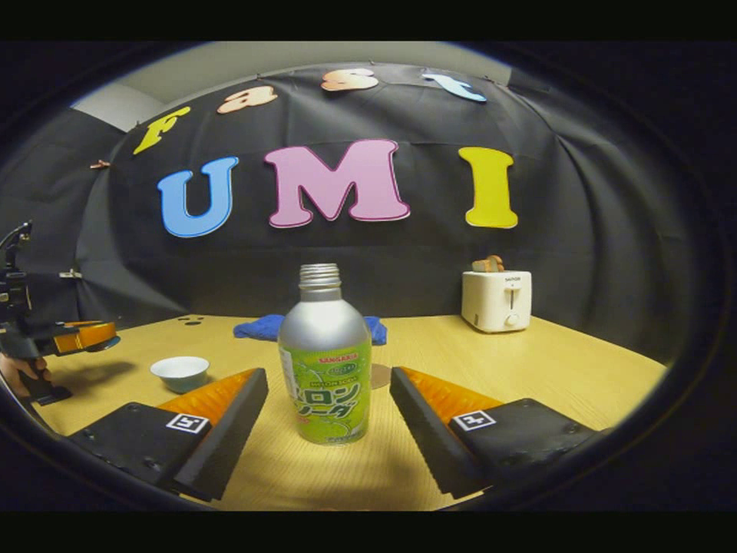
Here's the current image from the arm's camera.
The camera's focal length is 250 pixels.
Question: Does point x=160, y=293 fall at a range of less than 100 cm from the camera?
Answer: yes

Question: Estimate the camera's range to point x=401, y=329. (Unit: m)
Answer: 0.564 m

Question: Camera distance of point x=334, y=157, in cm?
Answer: 57.8 cm

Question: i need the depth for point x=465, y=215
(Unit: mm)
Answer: 604 mm

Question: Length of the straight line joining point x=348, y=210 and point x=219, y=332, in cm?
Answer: 48.6 cm

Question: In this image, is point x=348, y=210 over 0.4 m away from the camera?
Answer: yes

